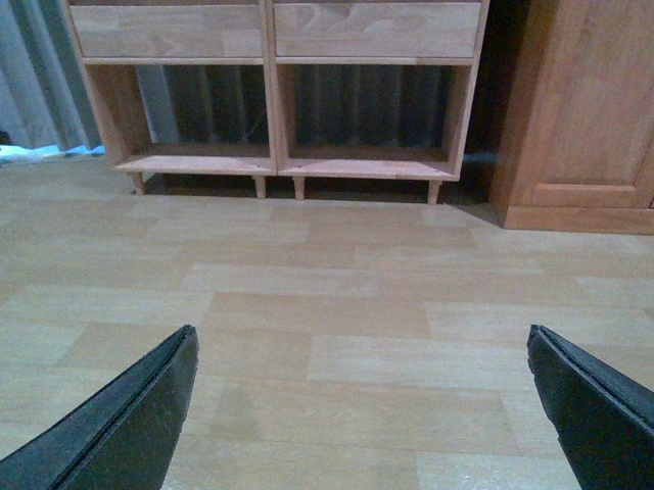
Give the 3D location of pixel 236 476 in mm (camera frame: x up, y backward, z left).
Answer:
(-331, -588, 132)

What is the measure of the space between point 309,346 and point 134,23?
1.044 m

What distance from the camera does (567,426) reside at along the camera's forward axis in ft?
0.282

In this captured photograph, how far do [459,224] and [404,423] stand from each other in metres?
0.736

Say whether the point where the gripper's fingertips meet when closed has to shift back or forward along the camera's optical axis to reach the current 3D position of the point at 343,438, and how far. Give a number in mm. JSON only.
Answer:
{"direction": "forward", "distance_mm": 540}

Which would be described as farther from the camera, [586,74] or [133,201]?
[133,201]

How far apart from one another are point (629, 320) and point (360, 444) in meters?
0.673

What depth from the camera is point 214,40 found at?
115.6cm

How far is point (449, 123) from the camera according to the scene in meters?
1.349

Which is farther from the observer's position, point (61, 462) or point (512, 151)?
point (512, 151)

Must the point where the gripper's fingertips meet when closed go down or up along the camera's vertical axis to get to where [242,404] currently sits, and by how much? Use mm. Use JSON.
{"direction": "down", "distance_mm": 243}

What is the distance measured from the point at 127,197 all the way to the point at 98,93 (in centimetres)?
34.1

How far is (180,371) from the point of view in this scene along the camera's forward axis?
89 millimetres

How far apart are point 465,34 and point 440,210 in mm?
512

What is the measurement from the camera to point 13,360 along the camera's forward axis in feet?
2.538

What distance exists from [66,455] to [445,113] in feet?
5.358

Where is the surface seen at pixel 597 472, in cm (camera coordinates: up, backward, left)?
(-4.4, -7.9, -5.3)

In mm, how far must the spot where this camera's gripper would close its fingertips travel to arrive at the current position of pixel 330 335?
757

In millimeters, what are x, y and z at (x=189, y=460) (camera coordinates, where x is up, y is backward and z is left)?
(-318, -606, 206)

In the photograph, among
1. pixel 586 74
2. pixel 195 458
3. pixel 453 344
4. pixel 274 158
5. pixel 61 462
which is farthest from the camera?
pixel 274 158

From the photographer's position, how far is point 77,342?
0.818 metres

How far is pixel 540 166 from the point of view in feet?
3.699

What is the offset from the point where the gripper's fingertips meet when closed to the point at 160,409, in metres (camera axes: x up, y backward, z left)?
(-0.010, 0.019, 0.041)

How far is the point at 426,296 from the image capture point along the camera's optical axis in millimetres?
948

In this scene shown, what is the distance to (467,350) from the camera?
0.803m

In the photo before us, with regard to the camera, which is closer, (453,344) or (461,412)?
(461,412)

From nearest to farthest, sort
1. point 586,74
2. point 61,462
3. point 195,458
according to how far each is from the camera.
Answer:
point 61,462
point 195,458
point 586,74
